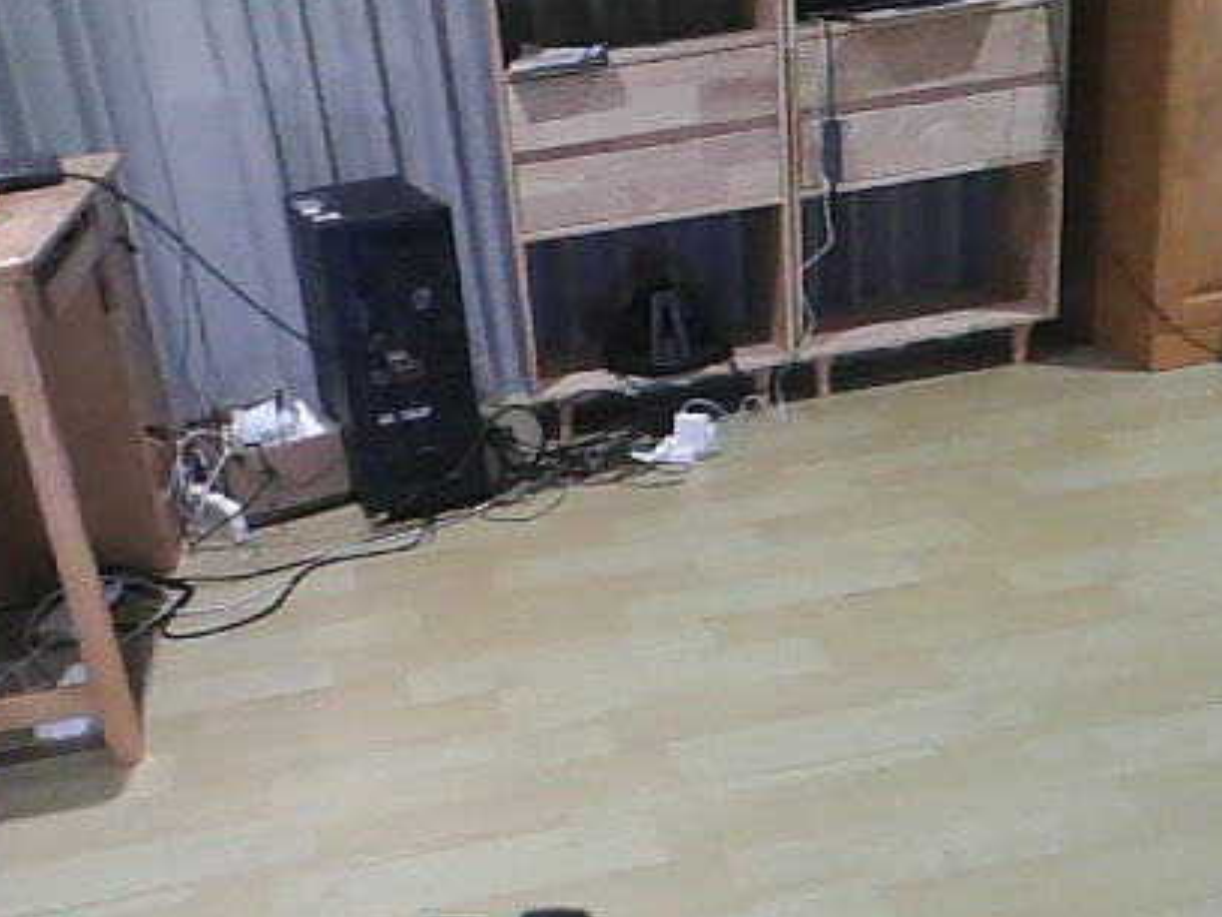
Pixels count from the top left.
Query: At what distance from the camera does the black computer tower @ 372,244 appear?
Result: 270.0 cm from the camera.
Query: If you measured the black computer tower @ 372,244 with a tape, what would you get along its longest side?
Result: My estimate is 67.8 cm.
